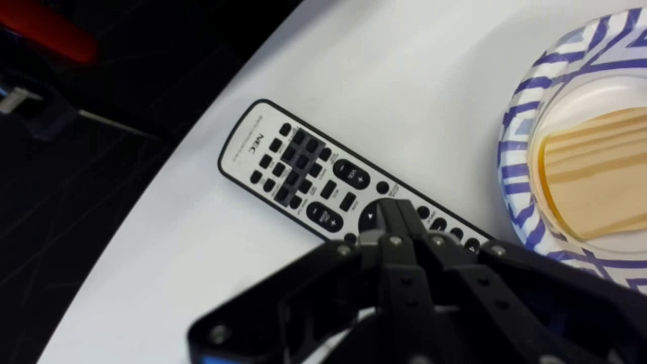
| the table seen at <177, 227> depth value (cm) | 23.0 |
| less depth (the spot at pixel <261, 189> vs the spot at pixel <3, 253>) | spot at pixel <261, 189> |
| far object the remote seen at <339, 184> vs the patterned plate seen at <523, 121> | remote |
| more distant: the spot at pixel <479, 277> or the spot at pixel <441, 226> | spot at pixel <441, 226> |
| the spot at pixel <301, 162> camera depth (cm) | 21.1 |
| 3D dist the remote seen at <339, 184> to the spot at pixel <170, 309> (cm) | 13.0 |
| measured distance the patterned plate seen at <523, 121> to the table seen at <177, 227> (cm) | 20.3 |
